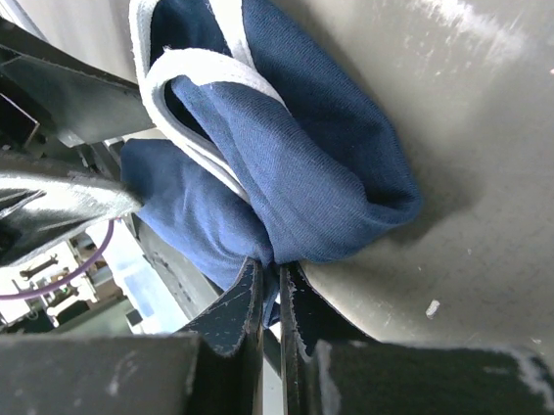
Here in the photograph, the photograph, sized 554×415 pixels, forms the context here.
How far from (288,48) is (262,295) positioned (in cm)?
6.1

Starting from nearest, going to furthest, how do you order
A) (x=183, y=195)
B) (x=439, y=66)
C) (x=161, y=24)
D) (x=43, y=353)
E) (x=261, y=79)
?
(x=43, y=353) < (x=439, y=66) < (x=261, y=79) < (x=161, y=24) < (x=183, y=195)

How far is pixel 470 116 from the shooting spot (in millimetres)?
70

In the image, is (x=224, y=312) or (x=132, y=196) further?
(x=132, y=196)

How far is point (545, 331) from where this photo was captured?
0.254ft

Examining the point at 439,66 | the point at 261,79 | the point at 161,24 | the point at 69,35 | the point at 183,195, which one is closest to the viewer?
the point at 439,66

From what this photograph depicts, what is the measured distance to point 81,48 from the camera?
268mm

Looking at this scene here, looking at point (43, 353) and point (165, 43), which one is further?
point (165, 43)

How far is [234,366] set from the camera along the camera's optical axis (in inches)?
1.69

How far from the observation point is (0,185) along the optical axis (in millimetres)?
142

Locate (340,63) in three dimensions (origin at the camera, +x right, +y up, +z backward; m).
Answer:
(0.015, 0.034, -0.090)

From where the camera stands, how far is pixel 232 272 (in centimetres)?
14.8

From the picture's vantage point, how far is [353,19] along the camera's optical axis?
0.081 metres

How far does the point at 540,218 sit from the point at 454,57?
0.033 meters

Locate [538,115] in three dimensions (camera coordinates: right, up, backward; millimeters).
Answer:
(43, 15, -61)

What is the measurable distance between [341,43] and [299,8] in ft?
0.050

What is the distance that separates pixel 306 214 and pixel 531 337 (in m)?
0.057

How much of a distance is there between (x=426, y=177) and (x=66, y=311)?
441.7cm

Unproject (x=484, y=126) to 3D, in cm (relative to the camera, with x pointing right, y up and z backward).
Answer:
(3.8, 1.5, -6.9)

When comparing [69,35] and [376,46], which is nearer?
[376,46]

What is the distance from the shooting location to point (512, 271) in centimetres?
7.7

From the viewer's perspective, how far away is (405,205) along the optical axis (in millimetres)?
87
